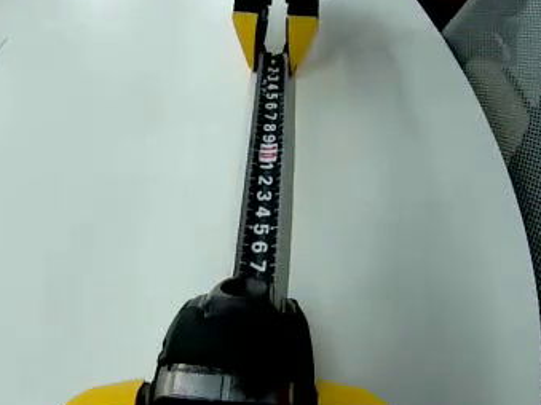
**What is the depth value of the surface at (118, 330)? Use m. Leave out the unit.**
0.160

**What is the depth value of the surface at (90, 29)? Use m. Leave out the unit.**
0.330

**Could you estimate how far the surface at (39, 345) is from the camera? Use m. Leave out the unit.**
0.151

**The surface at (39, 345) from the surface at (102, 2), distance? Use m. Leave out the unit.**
0.443

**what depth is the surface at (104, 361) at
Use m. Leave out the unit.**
0.151

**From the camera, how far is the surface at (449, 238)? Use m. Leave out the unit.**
0.190

